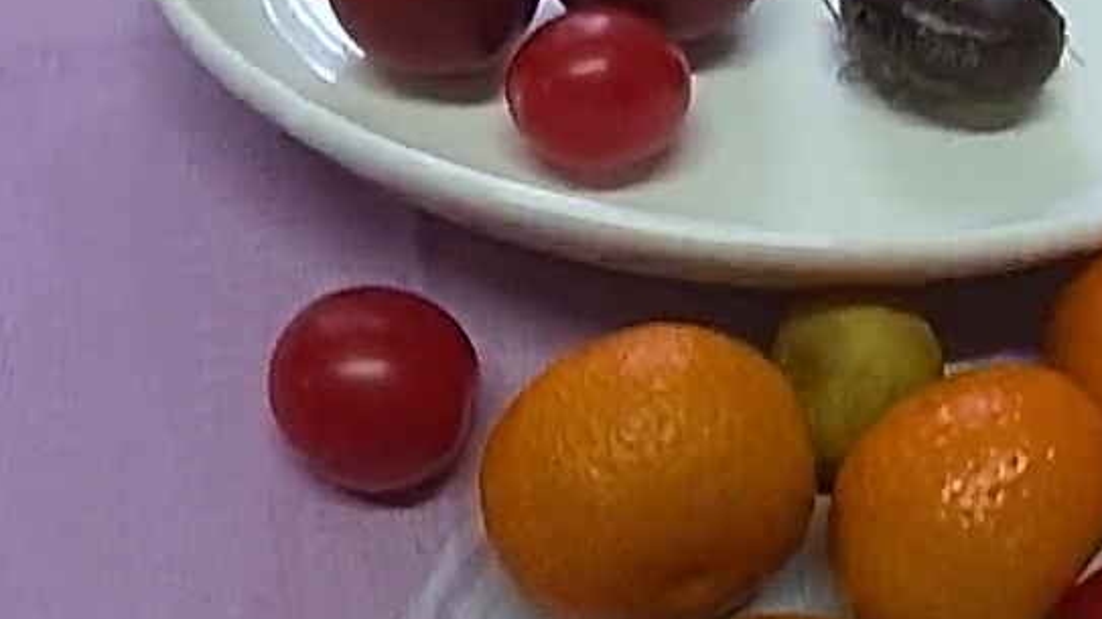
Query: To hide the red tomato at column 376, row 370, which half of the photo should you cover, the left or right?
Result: Left
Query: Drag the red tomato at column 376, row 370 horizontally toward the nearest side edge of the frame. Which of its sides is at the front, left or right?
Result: Left
